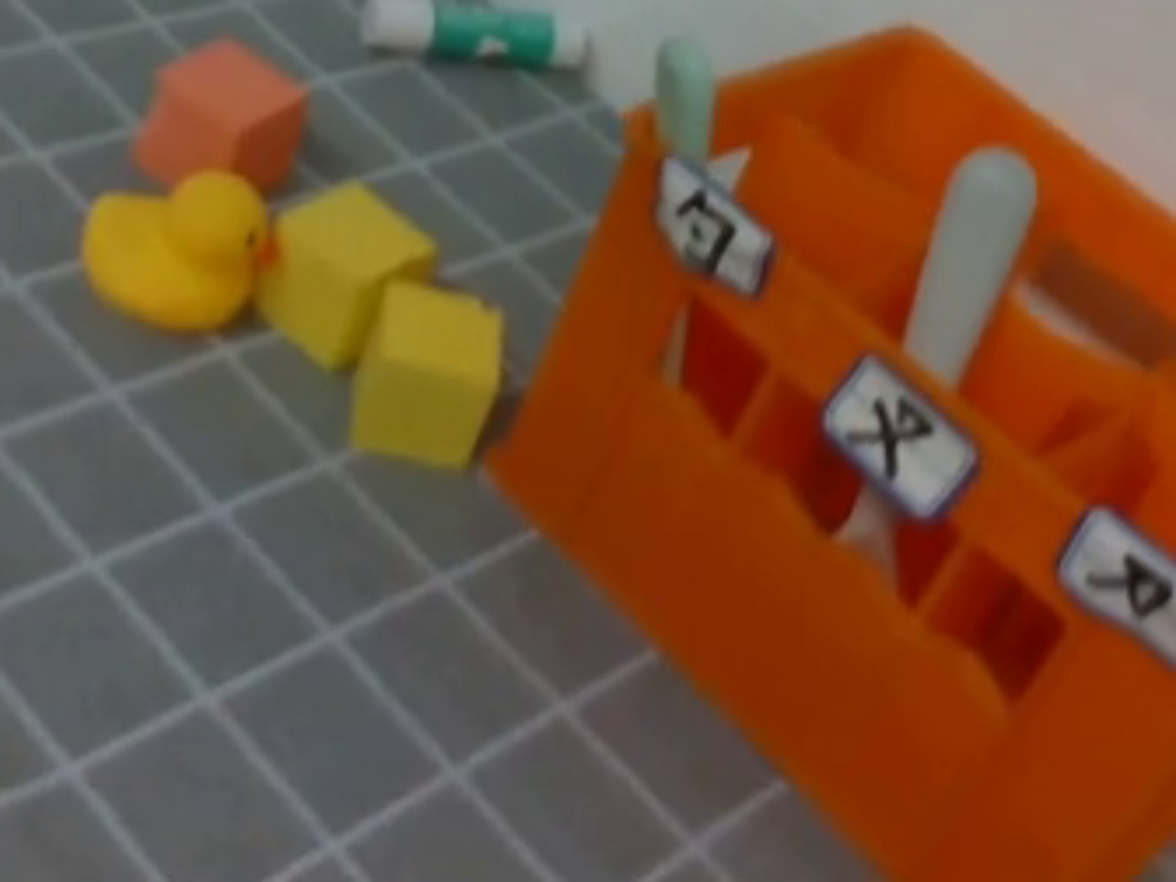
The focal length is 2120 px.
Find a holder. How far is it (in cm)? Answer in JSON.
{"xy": [859, 656], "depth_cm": 52.2}
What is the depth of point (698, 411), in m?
0.543
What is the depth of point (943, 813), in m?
0.516
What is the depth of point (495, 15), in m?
0.774
